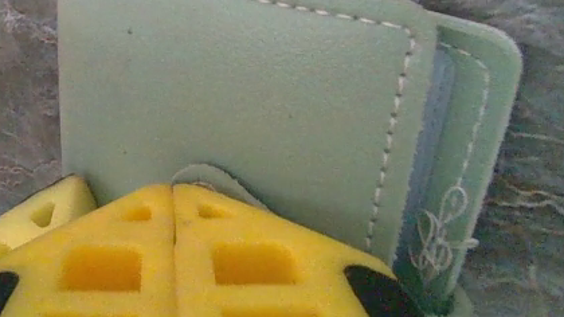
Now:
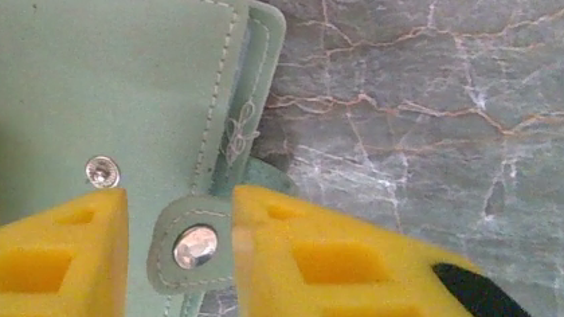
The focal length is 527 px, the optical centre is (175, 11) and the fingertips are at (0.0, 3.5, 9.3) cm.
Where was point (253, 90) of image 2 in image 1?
[462, 168]
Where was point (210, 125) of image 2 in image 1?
[378, 214]
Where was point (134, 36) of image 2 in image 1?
[261, 78]
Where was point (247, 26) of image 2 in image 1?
[438, 60]
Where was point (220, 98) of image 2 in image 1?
[394, 174]
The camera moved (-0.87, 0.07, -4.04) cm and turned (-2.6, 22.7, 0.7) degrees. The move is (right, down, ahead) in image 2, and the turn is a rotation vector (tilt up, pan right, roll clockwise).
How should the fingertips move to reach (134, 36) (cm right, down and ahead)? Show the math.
Match in image 1: (261, 78)
Lens distortion: small
Without the rotation = (261, 78) rotated by (2.6, -22.7, -0.7) degrees = (50, 55)
Shift in x = 50 - 134 = -84 px
Pixels from centre = 50 - 175 = -125 px
Depth = (focal length * move right - pixels from centre * move ahead) / shift = (527 * (-0.87) - (-125) * (-4.04)) / (-84) = (-458.49 - 505) / (-84) = -963.49 / (-84) = 11.5 cm
Right of the camera = (x - centre x) * depth / focal length = (134 - 175) * 11.5 / 527 = -0.9 cm
Down from the camera = (y - centre y) * depth / focal length = (36 - 11) * 11.5 / 527 = 0.5 cm
Offset = (right, down, depth) - fingertips = (-0.9, 0.5, 11.5) - (0.0, 3.5, 9.3) = (-0.9, -3.0, 2.2) cm
Between the fingers? no
